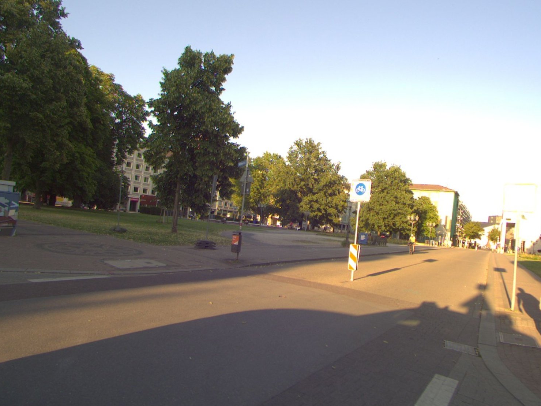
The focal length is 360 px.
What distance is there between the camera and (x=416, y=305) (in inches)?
331

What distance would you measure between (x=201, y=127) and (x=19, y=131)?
44.9ft

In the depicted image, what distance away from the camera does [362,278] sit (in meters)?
11.5

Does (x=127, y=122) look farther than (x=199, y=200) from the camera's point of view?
Yes

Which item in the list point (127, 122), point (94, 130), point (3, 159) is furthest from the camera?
point (127, 122)

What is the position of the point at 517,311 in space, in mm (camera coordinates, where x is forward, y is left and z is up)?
(8657, -6164, -2590)

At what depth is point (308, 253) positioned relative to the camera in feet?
65.5

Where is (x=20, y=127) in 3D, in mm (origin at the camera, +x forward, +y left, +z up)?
(22101, 14724, 4249)

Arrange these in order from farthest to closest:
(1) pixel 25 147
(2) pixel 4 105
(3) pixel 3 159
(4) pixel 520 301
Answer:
(3) pixel 3 159, (1) pixel 25 147, (2) pixel 4 105, (4) pixel 520 301

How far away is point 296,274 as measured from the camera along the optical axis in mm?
11570

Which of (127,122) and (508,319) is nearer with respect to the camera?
(508,319)

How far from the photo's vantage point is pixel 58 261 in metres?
9.02

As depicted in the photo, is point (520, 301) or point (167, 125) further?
point (167, 125)

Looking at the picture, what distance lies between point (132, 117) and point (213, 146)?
37.2 metres

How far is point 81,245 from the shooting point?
39.8 feet

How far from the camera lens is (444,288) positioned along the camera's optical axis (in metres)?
11.9

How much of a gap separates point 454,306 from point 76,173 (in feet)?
101

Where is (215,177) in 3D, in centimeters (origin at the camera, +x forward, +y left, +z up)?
(1531, 230, 101)

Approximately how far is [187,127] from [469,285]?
15034mm

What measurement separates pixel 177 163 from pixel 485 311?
1433 centimetres

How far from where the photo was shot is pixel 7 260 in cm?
847

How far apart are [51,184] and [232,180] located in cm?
1914

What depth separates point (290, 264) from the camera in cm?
1462
